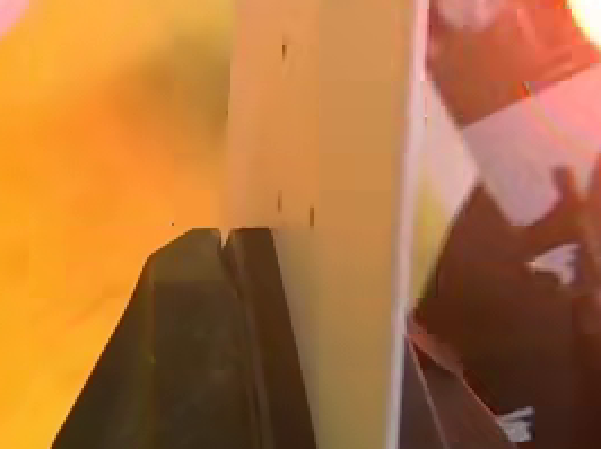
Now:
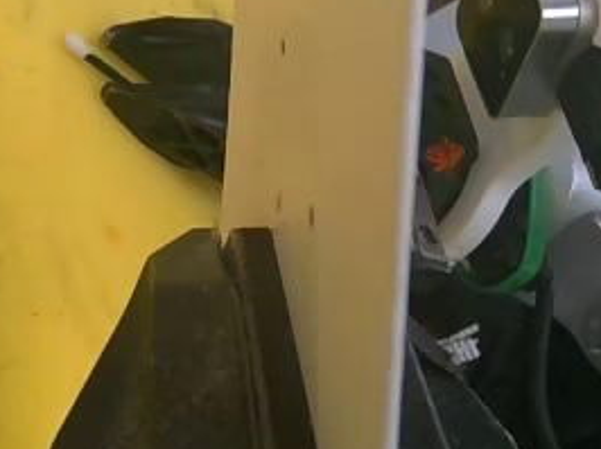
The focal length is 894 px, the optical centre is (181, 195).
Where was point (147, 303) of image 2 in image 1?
on the gripper
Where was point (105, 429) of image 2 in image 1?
on the gripper
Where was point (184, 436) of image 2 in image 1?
on the gripper
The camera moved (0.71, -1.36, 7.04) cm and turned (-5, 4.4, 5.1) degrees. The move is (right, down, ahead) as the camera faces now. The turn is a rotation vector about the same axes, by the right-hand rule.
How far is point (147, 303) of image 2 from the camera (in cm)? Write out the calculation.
Same point in image 1: it moves with the camera, so can't triangulate
Depth ≈ 7.4 cm
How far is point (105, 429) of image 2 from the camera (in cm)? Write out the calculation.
Same point in image 1: it moves with the camera, so can't triangulate
Depth ≈ 6.4 cm
